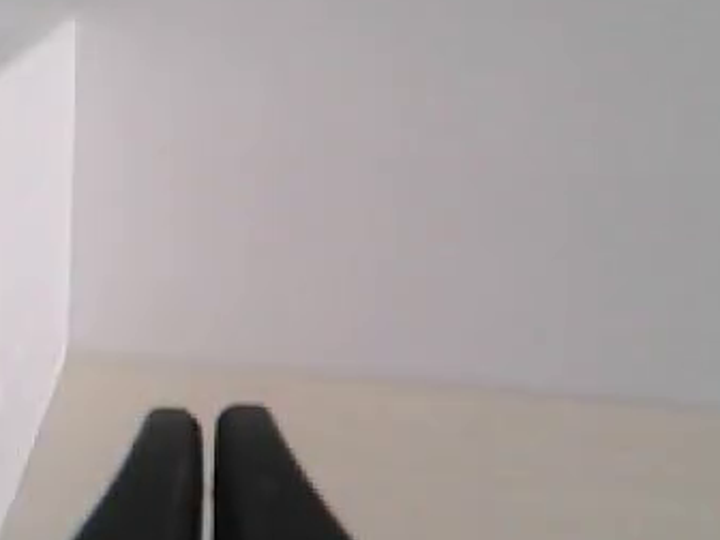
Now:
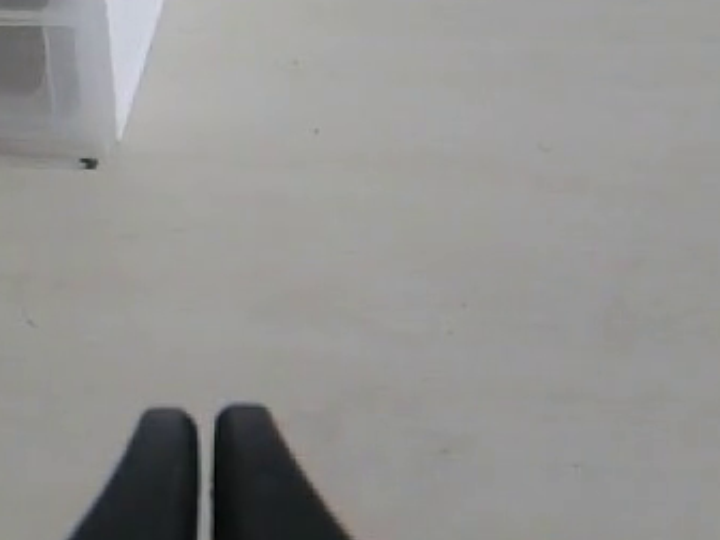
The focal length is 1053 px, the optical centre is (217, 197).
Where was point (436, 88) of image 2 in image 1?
hidden
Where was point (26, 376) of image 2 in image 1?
out of view
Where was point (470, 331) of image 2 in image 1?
out of view
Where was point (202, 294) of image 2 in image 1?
out of view
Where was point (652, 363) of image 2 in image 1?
out of view
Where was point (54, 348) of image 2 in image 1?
out of view
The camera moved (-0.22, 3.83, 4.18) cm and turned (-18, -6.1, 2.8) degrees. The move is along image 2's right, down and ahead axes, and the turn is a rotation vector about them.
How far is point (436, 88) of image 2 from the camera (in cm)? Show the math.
Same point in image 1: hidden, so can't triangulate
Depth by eye ≈ 51.0 cm
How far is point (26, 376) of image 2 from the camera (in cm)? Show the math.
Same point in image 1: out of view, so can't triangulate
Depth by eye ≈ 36.0 cm
